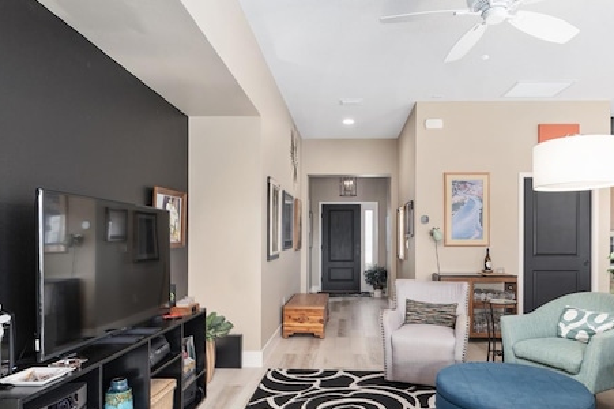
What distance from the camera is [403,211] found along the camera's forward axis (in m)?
6.16

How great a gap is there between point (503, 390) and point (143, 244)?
2.15 meters

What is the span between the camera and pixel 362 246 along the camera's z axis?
8972 millimetres

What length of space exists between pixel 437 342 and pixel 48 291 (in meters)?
2.57

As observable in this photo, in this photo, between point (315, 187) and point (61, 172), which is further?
point (315, 187)

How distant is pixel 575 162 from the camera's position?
2256 mm

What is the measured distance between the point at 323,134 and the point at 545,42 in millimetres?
3854

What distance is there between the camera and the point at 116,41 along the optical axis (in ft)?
8.33

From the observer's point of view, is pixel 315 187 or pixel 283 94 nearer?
pixel 283 94

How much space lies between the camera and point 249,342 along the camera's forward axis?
12.7 feet

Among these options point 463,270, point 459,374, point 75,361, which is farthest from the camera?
point 463,270

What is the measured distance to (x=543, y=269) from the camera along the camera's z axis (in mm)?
4739

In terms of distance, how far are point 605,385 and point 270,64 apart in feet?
12.6

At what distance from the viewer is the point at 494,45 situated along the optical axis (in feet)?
11.8

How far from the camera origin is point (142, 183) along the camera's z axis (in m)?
3.16

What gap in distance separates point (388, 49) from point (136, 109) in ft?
7.09

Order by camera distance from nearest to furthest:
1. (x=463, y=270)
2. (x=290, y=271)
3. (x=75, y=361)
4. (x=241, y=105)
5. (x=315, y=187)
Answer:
(x=75, y=361)
(x=241, y=105)
(x=463, y=270)
(x=290, y=271)
(x=315, y=187)

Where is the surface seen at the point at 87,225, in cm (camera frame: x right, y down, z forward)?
(-100, 11, 197)

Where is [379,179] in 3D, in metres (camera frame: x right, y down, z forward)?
(1.60, -0.53, 8.92)

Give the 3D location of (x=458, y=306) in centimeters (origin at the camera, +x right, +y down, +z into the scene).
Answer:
(134, 90, 346)

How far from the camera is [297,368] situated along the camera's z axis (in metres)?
3.71

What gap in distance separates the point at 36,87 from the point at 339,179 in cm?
704
